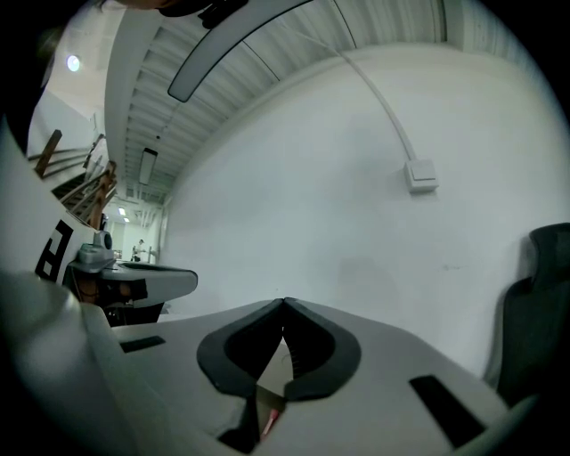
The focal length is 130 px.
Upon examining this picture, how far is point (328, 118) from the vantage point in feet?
1.217

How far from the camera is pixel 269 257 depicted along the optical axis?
15.51 inches

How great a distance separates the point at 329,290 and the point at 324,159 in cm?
36.5

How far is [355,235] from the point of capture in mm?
311

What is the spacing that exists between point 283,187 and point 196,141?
78.6cm

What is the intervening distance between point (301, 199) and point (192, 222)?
52.8 centimetres

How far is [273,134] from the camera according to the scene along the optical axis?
447 millimetres

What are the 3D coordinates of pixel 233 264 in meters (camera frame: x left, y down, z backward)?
(0.175, 0.127, -0.443)

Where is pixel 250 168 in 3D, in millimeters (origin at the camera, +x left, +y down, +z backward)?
(124, -221, -466)

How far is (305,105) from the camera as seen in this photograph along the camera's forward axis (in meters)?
0.411

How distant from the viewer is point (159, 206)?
0.796 meters

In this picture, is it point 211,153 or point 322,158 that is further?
point 211,153

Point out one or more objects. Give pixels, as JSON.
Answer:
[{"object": "red stick", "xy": [273, 414]}]

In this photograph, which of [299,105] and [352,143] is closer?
[352,143]

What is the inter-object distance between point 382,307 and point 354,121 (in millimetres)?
546

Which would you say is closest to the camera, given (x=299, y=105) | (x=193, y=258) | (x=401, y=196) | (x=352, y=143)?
(x=401, y=196)

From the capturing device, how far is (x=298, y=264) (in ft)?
1.173

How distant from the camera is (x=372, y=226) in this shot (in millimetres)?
297
